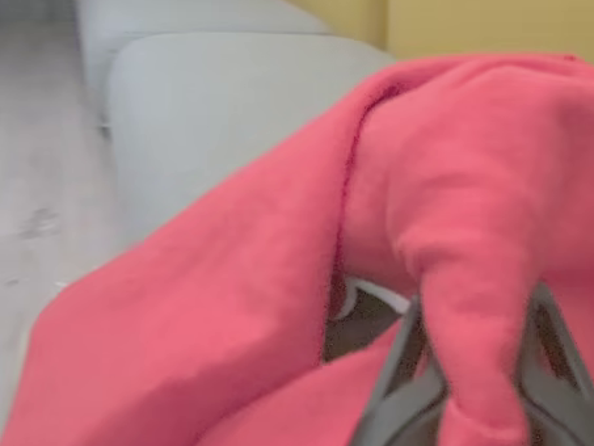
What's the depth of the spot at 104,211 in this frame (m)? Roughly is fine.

1.49 m.

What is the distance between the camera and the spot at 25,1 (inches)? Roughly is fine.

130 in.

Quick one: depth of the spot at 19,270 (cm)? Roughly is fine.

128 cm.

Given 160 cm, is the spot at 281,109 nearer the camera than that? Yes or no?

Yes.

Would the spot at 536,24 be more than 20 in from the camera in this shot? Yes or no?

Yes.

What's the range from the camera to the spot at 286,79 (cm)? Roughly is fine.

107 cm.

